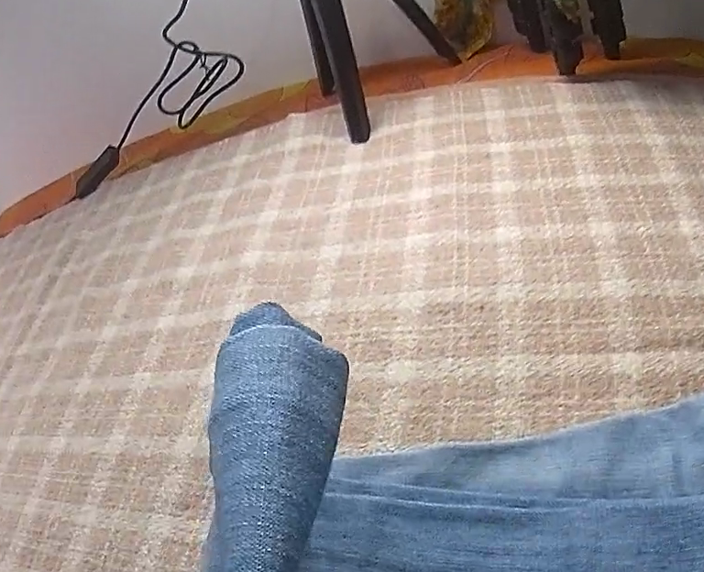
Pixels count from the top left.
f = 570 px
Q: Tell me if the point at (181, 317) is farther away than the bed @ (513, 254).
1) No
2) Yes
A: 2)
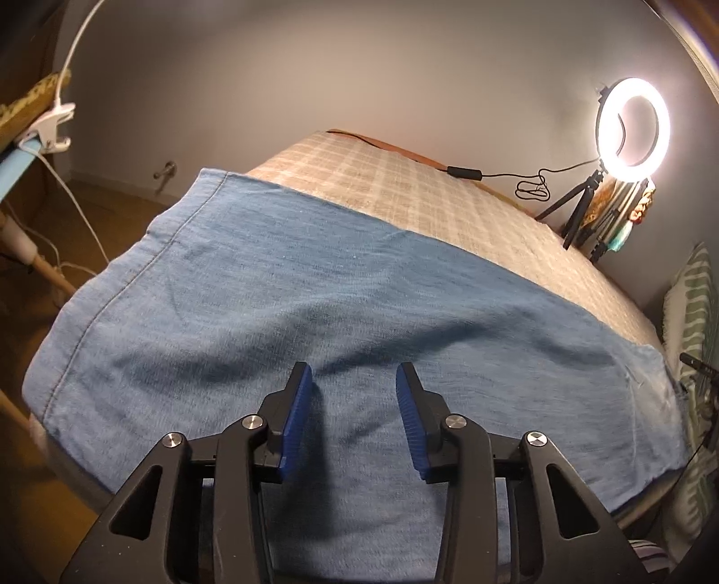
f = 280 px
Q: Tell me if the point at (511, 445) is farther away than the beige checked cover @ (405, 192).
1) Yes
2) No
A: 2)
